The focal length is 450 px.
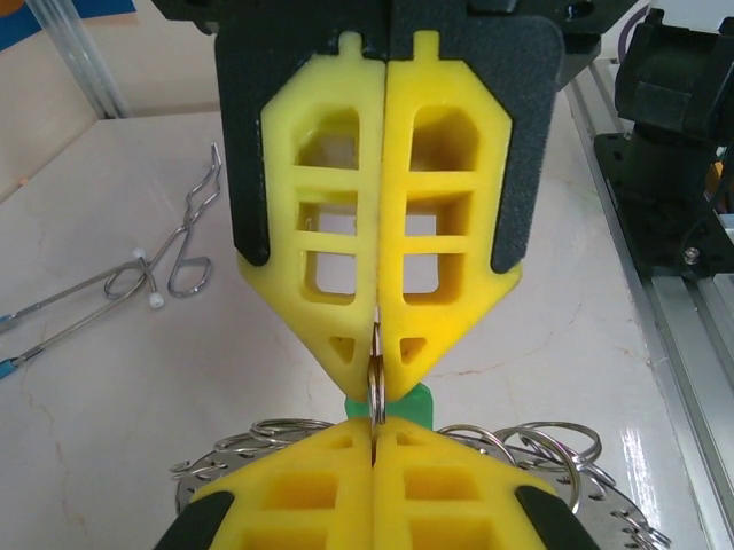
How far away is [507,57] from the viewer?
0.226ft

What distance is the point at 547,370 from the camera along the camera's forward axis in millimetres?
299

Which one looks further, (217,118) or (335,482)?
(217,118)

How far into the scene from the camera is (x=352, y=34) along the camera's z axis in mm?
69

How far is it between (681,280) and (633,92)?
0.144 metres

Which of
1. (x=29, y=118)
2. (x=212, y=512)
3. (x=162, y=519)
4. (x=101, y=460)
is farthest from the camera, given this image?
(x=29, y=118)

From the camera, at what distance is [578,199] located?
414 millimetres

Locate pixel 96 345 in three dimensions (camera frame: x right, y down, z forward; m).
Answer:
(-0.226, 0.059, 0.373)

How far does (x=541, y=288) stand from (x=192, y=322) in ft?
0.933

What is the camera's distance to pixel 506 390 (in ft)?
0.961

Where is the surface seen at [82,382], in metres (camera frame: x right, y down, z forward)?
(-0.223, 0.084, 0.348)

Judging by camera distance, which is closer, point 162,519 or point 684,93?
point 162,519

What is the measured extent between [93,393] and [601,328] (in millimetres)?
377

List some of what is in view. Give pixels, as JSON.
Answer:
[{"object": "silvery keyring", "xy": [614, 519]}]

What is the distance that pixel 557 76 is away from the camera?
0.070m

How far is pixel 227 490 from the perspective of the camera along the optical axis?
6.5cm

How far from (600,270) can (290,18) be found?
34.5 cm

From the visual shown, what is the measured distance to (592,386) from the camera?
286 mm
